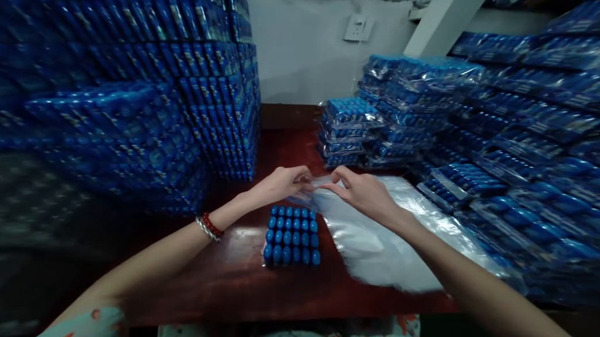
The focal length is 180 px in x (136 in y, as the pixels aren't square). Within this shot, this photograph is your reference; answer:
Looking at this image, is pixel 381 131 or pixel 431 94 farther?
pixel 381 131

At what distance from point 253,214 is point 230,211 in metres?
0.372

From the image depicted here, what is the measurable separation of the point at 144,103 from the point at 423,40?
33.97 inches

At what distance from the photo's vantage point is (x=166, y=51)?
28.0 centimetres

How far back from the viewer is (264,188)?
0.283m

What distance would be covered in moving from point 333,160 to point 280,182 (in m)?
0.433

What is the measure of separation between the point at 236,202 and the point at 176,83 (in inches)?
13.48

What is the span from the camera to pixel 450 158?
0.638 meters

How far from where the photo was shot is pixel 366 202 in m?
0.273

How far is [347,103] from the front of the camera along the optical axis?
58.2 cm

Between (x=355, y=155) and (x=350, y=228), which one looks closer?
(x=350, y=228)

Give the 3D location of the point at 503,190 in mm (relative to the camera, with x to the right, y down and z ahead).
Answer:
(495, 68, 502)

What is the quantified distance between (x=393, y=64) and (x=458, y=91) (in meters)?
0.204

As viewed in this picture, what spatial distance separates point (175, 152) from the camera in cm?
35.4

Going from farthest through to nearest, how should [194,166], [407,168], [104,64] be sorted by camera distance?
[407,168] > [194,166] > [104,64]

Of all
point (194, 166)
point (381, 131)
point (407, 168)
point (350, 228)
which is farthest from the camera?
point (407, 168)

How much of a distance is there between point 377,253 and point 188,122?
2.007 ft

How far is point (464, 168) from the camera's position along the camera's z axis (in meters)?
0.568

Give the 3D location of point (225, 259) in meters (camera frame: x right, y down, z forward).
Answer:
(-0.174, 0.278, 0.427)

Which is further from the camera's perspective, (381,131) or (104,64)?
(381,131)

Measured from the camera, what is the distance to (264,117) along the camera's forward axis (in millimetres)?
993

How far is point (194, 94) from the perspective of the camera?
34.9cm

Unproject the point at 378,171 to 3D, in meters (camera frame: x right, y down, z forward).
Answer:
(0.307, 0.013, 0.753)
